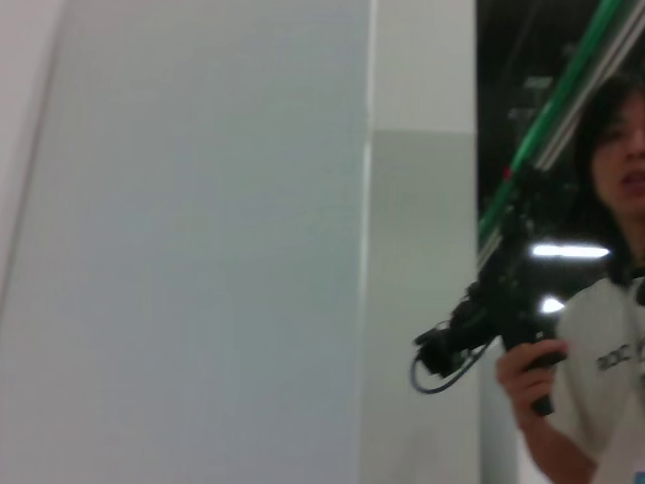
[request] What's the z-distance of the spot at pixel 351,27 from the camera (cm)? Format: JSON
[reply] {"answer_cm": 90.2}
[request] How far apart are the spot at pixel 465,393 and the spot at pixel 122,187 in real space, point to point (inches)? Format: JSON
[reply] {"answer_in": 42.9}
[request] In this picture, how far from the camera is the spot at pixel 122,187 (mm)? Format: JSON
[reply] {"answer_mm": 827}
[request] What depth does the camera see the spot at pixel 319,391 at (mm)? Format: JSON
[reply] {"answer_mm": 749}
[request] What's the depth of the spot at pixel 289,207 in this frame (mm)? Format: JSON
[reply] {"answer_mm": 820}
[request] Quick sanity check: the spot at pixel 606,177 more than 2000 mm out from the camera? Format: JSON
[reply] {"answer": false}
